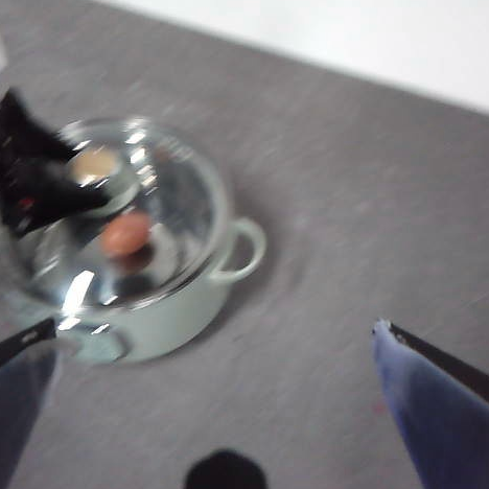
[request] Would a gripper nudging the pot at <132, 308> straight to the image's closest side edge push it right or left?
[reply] left
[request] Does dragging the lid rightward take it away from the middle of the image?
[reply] no
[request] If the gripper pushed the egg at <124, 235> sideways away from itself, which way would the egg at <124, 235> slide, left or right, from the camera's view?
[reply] left
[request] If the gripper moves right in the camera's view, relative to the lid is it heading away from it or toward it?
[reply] away from it
